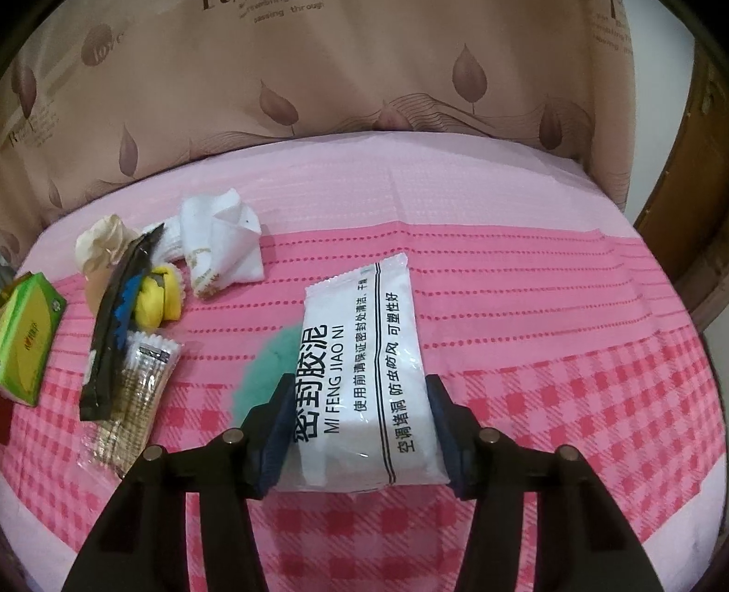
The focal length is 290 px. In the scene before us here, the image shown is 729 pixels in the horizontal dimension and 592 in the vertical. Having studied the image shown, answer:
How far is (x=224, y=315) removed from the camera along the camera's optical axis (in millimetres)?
182

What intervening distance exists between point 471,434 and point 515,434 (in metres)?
0.081

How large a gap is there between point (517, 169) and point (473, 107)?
121 millimetres

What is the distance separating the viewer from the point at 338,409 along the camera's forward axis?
96 mm

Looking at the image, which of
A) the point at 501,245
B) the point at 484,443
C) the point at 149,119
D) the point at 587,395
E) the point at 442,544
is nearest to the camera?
the point at 484,443

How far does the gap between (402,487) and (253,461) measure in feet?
0.284

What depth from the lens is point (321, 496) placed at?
0.114 m

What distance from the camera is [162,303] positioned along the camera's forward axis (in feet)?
0.539

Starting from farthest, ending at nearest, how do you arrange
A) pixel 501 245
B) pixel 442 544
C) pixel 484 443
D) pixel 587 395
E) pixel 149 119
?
pixel 149 119, pixel 501 245, pixel 587 395, pixel 442 544, pixel 484 443

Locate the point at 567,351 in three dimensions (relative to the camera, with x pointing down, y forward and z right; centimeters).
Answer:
(3.6, 15.6, 13.8)

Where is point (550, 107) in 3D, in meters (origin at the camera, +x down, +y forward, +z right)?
(-0.299, 0.304, 0.291)

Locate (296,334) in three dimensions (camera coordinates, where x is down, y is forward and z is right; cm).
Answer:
(2.3, 16.7, -4.1)

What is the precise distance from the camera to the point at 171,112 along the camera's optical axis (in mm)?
282

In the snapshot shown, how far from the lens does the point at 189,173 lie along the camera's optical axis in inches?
13.01

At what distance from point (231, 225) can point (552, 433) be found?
235mm

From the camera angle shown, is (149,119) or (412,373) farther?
(149,119)

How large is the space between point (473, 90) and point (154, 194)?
1.568 ft

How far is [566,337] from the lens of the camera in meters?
0.162

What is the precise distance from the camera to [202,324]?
17.8cm

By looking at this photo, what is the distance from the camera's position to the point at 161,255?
0.617ft

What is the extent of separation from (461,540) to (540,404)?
89mm

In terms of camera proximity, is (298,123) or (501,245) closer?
(501,245)
